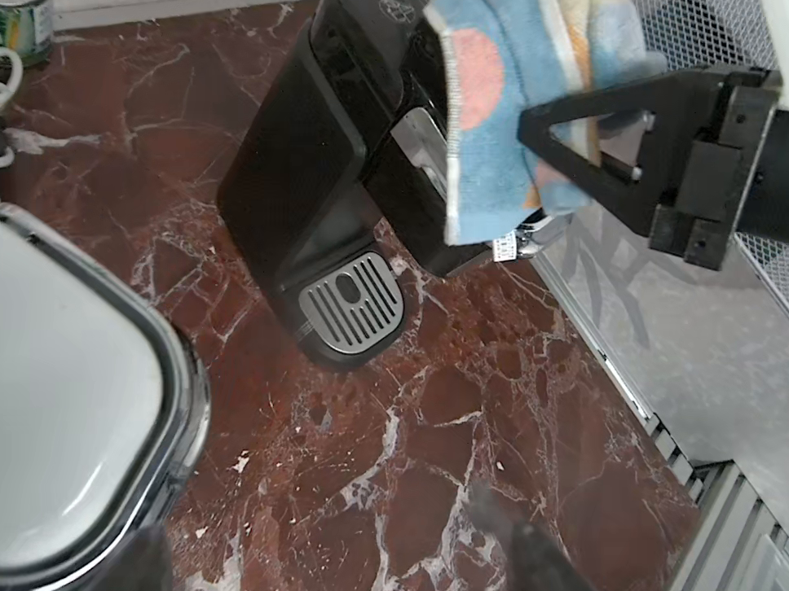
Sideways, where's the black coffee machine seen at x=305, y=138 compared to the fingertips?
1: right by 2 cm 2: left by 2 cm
2

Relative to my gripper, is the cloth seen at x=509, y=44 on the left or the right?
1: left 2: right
2

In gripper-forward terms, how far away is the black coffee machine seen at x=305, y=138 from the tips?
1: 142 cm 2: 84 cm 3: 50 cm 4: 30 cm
4

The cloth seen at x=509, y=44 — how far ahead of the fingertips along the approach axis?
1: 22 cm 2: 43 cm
1

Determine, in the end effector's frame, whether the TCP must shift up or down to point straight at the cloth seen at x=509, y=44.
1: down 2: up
2

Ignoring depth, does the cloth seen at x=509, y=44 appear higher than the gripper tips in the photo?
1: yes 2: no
1

